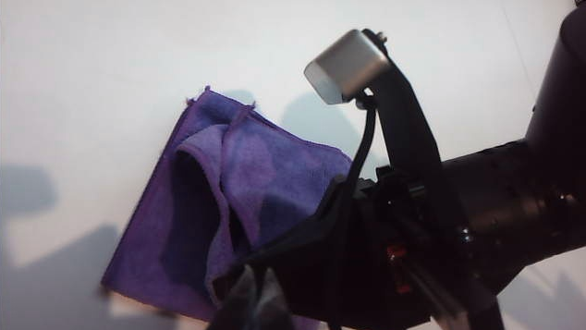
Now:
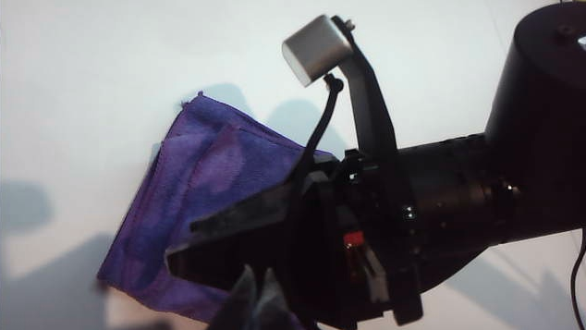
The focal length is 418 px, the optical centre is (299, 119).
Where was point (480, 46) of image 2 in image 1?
[493, 40]
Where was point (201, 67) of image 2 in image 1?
[209, 61]
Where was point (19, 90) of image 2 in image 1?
[20, 84]
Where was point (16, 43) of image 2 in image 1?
[16, 35]
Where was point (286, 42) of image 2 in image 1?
moved
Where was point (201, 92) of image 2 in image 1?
[208, 87]
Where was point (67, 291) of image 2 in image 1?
[70, 295]
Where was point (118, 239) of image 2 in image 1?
[126, 240]
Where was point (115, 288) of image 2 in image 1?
[120, 295]
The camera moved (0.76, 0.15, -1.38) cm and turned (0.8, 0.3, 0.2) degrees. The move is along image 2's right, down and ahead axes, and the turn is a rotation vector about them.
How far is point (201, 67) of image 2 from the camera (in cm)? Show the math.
Match in image 1: (209, 61)
Lens distortion: small
With the camera's turn undone = (209, 61) rotated by (-0.8, -0.3, -0.2) degrees = (207, 67)
Parallax in x = 207 - 201 = 6 px, too small to triangulate
Estimated depth ≈ 35.3 cm
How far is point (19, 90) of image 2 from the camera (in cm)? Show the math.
Match in image 1: (20, 84)
Lens distortion: small
With the camera's turn undone = (20, 84) rotated by (-0.8, -0.3, -0.2) degrees = (17, 91)
Parallax in x = 17 - 19 = -2 px, too small to triangulate
Estimated depth ≈ 28.3 cm
